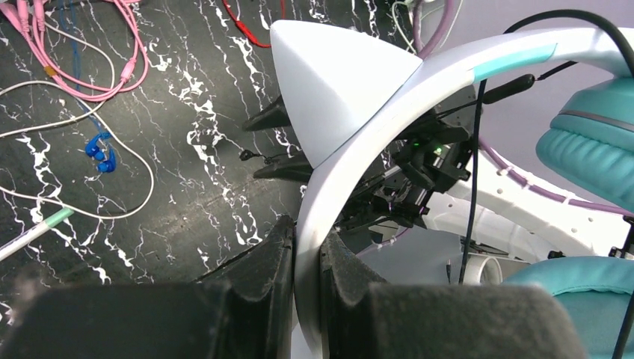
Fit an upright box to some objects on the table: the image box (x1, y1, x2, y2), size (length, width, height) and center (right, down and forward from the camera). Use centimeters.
blue earbud: [85, 132, 116, 173], [5.2, 3.1, 1.6], [-28.8, -3.5, 42.2] cm

